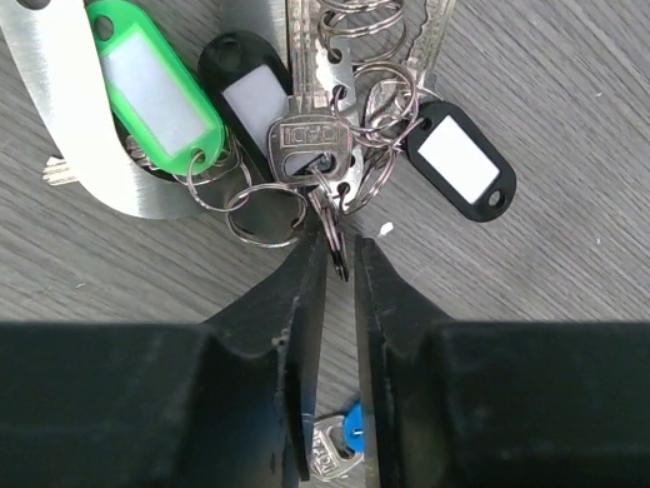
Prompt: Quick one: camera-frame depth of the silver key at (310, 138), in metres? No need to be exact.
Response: Approximately 0.14 metres.

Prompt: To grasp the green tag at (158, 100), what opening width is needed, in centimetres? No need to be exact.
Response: Approximately 2 centimetres.

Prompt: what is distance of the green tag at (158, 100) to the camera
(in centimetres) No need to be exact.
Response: Approximately 13 centimetres.

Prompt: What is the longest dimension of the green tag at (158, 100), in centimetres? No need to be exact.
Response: Approximately 5 centimetres.

